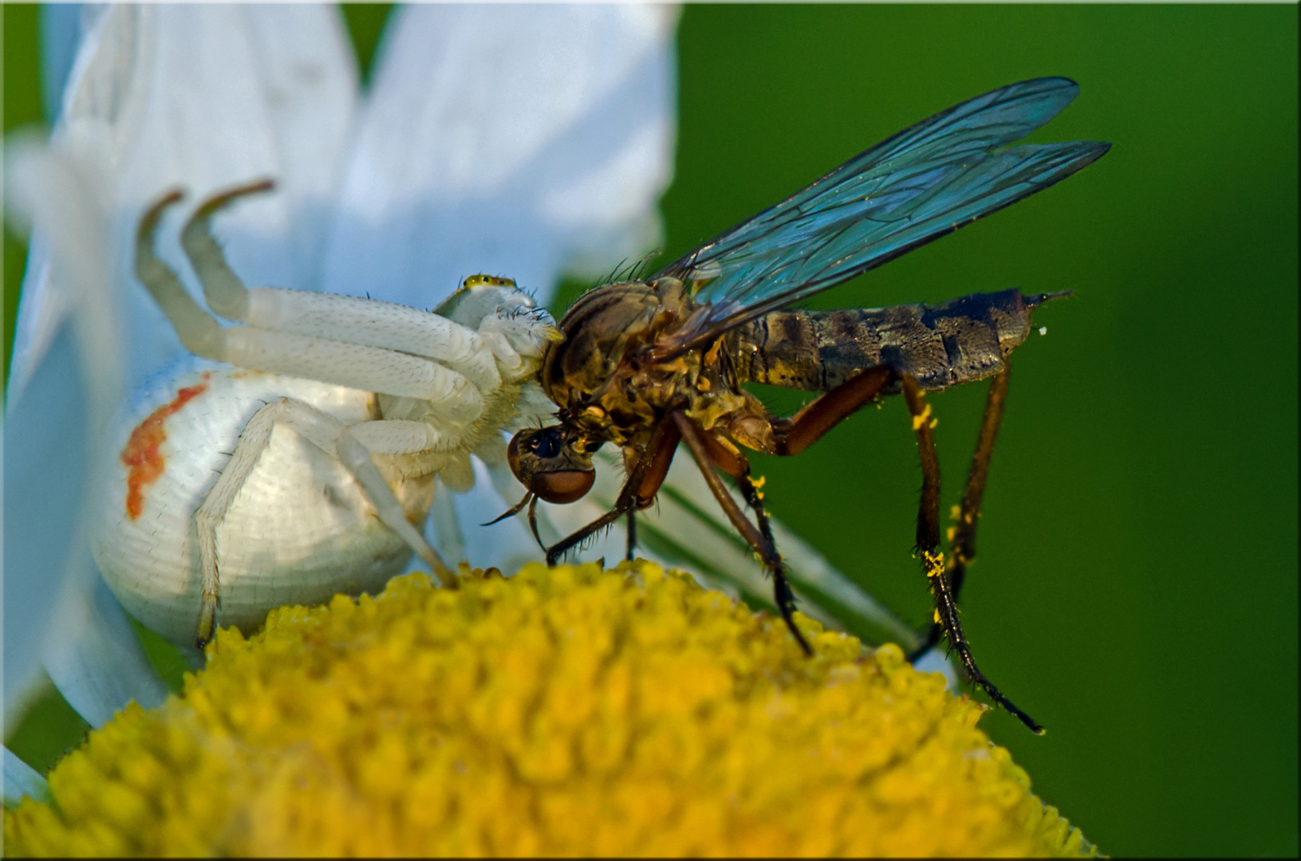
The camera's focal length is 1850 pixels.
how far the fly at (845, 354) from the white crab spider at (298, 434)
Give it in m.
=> 0.01 m
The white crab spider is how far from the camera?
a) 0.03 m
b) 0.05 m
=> a)
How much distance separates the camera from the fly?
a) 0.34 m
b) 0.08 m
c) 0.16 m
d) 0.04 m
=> d)
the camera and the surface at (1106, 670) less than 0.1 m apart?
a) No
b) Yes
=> b)
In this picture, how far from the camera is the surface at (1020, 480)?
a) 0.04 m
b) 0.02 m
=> a)
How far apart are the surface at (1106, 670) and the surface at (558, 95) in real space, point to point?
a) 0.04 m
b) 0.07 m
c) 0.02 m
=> c)
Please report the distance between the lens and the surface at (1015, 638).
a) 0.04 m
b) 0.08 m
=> a)
